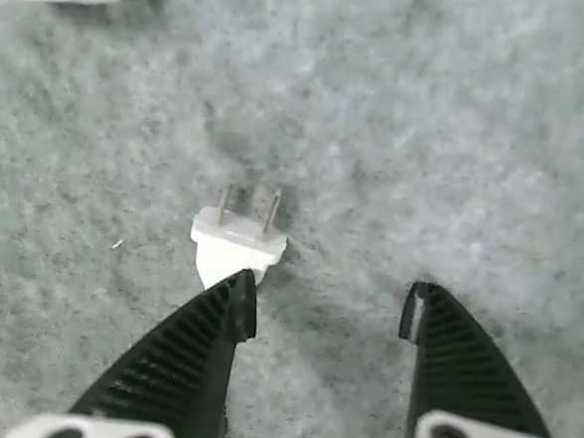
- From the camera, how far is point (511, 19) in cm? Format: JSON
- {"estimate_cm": 8.5}
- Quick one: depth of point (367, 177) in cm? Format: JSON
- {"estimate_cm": 10.6}
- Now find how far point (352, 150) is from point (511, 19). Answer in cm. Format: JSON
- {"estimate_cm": 4.1}
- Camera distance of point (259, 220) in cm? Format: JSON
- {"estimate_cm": 11.9}
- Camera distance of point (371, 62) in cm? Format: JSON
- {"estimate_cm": 9.4}
